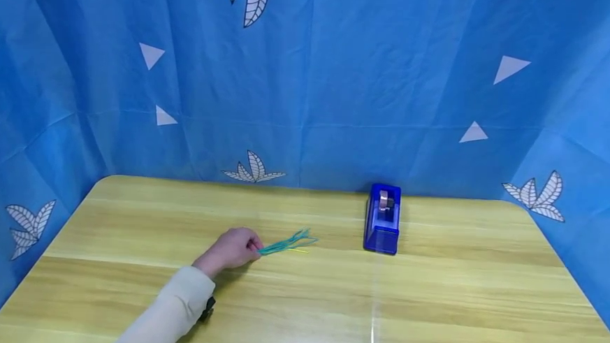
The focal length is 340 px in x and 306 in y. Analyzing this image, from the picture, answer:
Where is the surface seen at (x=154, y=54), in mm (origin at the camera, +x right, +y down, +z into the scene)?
(-274, -237, 581)

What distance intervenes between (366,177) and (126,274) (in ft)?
1.781

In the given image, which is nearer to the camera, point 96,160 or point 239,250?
point 239,250

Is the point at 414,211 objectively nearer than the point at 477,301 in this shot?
No

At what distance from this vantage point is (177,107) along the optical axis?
0.650 metres

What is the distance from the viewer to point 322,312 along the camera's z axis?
0.597m

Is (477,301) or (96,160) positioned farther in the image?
(96,160)

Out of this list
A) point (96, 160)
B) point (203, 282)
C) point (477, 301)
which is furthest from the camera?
point (96, 160)

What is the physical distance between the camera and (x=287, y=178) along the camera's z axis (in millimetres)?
780

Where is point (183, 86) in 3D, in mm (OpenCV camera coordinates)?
(-230, -179, 617)

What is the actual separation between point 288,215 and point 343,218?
11.8cm

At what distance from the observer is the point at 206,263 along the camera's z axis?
529mm

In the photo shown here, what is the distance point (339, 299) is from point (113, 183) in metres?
0.592

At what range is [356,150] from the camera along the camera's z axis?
28.18 inches

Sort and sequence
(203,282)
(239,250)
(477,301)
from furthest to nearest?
(477,301)
(239,250)
(203,282)

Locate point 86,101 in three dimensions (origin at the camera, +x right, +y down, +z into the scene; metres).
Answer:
(-0.452, -0.162, 0.649)

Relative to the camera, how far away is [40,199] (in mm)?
627

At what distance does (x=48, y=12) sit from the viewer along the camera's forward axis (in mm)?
529

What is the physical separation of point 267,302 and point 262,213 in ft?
0.726

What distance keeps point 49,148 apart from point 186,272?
425 mm

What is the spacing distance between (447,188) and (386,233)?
0.830ft

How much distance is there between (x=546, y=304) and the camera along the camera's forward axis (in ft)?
2.088

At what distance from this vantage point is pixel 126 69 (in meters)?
0.605
